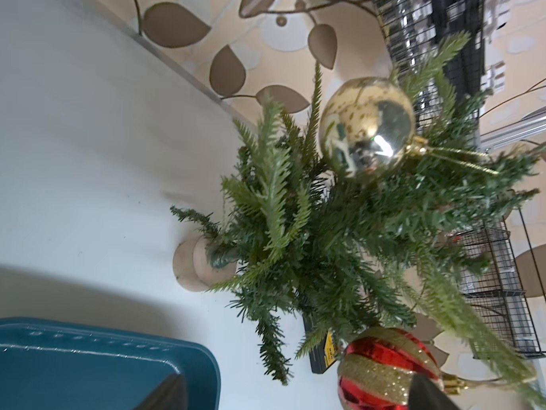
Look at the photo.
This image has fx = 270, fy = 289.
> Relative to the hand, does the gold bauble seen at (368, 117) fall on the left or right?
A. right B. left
A.
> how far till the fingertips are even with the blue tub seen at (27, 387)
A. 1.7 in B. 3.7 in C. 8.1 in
B.
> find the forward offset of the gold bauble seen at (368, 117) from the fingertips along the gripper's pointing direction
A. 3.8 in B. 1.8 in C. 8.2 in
A.
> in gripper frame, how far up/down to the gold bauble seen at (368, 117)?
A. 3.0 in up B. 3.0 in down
A.
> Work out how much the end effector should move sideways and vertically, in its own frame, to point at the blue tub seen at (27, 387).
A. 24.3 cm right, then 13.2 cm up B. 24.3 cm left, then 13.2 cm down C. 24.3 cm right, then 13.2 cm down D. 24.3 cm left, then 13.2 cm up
B.
